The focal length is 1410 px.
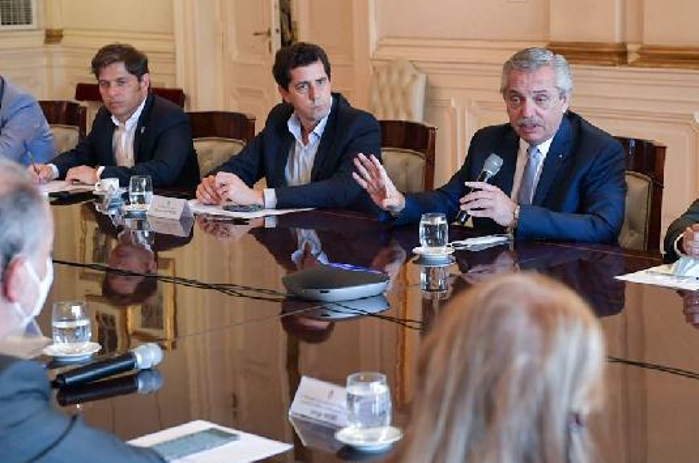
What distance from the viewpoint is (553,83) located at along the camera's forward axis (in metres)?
4.22

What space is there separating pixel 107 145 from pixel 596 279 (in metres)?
2.96

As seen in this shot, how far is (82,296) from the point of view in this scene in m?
3.44

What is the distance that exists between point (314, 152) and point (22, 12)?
5450 mm

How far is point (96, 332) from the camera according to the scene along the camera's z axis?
305cm

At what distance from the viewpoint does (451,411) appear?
143 centimetres

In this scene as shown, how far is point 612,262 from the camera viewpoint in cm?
366

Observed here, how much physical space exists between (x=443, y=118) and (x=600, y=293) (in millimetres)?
4843

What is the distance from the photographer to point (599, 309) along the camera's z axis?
3126 millimetres

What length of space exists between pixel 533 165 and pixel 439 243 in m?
0.78

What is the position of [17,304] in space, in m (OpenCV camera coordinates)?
(-0.48, 0.10, 2.04)

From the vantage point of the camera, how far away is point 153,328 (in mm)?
3103

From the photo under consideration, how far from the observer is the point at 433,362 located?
1458mm

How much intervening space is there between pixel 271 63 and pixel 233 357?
6.34 metres

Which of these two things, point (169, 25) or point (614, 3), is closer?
point (614, 3)

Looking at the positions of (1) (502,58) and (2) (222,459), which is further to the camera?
(1) (502,58)

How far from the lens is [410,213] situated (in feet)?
14.0

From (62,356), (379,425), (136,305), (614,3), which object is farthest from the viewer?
(614,3)

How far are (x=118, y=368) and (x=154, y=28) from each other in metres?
7.32

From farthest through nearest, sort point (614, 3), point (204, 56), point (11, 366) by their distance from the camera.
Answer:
point (204, 56) > point (614, 3) > point (11, 366)

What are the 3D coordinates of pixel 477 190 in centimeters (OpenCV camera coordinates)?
(37, -12, 406)

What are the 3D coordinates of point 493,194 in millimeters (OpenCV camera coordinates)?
(406, -105, 3968)

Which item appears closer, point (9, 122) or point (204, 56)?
point (9, 122)
